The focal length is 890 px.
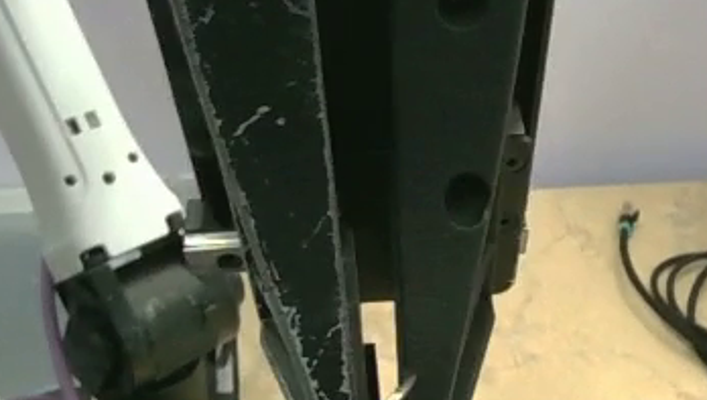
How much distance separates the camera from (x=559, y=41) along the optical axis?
752mm

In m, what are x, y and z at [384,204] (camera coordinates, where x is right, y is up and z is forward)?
(0.006, -0.001, 0.162)

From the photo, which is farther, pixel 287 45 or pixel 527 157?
pixel 527 157

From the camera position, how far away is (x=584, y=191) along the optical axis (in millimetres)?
797

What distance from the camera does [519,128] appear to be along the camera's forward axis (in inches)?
6.71

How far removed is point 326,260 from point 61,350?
360mm

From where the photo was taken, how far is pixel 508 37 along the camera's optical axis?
13.7 centimetres

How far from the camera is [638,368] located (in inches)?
23.81

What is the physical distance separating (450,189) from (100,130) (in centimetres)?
34.0

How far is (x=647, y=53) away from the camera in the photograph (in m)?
0.769

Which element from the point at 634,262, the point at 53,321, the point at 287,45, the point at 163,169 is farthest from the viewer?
the point at 163,169

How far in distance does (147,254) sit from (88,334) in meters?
0.049

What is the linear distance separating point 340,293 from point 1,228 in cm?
64.3

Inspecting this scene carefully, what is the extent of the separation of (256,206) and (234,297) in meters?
0.345

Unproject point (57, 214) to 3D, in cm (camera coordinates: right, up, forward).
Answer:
(-14.4, -0.8, 45.0)

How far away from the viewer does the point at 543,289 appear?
68.0cm

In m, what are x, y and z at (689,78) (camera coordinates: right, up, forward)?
(0.306, 0.111, 0.788)

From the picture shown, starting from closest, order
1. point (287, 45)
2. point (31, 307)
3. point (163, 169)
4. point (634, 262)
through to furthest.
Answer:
1. point (287, 45)
2. point (31, 307)
3. point (634, 262)
4. point (163, 169)

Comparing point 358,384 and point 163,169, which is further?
point 163,169

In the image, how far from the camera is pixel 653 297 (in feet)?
2.136

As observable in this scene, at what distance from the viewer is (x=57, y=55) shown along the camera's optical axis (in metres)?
0.451

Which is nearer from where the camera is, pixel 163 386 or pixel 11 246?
pixel 163 386

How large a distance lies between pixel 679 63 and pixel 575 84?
0.097 metres
